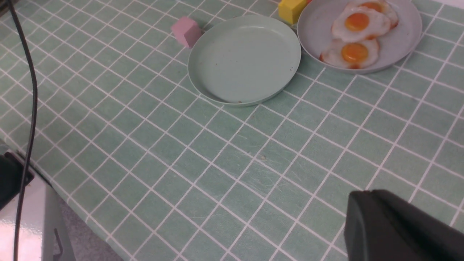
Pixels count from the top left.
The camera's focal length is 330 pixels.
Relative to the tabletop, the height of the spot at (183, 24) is 35 millimetres.
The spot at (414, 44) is 18 millimetres above the tabletop.
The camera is 418 millimetres above the tabletop.
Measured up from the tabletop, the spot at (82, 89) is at 0 millimetres.
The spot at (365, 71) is 15 millimetres above the tabletop.
